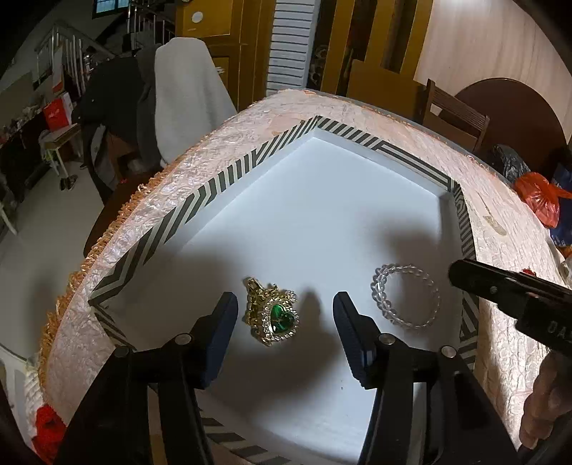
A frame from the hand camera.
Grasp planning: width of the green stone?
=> 14 mm
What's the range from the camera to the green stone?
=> 123 mm
